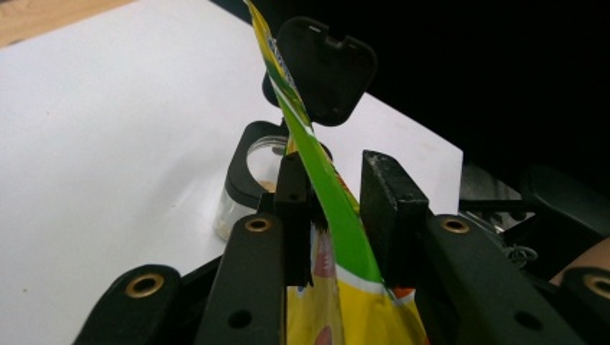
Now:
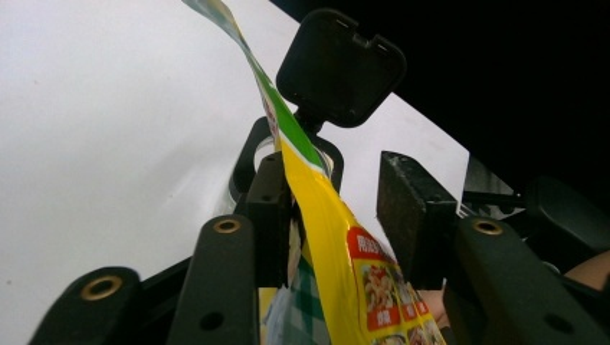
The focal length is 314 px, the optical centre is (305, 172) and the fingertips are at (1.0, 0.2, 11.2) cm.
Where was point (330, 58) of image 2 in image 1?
[307, 61]
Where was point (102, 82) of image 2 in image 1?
[107, 109]
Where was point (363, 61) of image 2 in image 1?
[337, 60]
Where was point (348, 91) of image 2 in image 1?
[328, 90]
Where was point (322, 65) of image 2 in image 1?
[301, 68]
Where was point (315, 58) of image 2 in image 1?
[294, 62]
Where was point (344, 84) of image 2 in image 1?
[323, 84]
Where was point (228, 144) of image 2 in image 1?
[224, 157]
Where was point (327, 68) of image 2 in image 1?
[306, 71]
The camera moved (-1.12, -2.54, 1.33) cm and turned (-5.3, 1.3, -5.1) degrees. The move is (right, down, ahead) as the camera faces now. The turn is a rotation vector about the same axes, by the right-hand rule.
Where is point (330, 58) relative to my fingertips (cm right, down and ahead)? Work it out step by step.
In image 1: (307, 61)
Lens distortion: small
Without the rotation = (307, 61) rotated by (5.3, -1.3, 5.1) degrees = (311, 28)
Shift in y = 28 - 58 = -30 px
Pixels from centre = 28 - 172 = -144 px
Depth = (focal length · move down - pixels from centre · move ahead) / shift = (314 · (-2.54) - (-144) · 1.33) / (-30) = (-797.56 - (-191.52)) / (-30) = -606.04 / (-30) = 20.2 cm
Right of the camera = (x - centre x) · depth / focal length = (330 - 305) · 20.2 / 314 = 1.6 cm
Down from the camera = (y - centre y) · depth / focal length = (58 - 172) · 20.2 / 314 = -7.3 cm
From the fingertips = (right, down, depth) - fingertips = (1.6, -7.3, 20.2) - (1.0, 0.2, 11.2) = (0.6, -7.5, 9.0) cm
Is that point where the fingertips would close? no
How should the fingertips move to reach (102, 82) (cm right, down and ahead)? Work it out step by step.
In image 1: (107, 109)
Lens distortion: small
Without the rotation = (107, 109) rotated by (5.3, -1.3, 5.1) degrees = (100, 58)
Shift in y = 58 - 82 = -24 px
Pixels from centre = 58 - 172 = -114 px
Depth = (focal length · move down - pixels from centre · move ahead) / shift = (314 · (-2.54) - (-114) · 1.33) / (-24) = (-797.56 - (-151.62)) / (-24) = -645.94 / (-24) = 26.9 cm
Right of the camera = (x - centre x) · depth / focal length = (102 - 305) · 26.9 / 314 = -17.4 cm
Down from the camera = (y - centre y) · depth / focal length = (82 - 172) · 26.9 / 314 = -7.7 cm
From the fingertips = (right, down, depth) - fingertips = (-17.4, -7.7, 26.9) - (1.0, 0.2, 11.2) = (-18.4, -7.9, 15.7) cm
Is that point where the fingertips would close? no
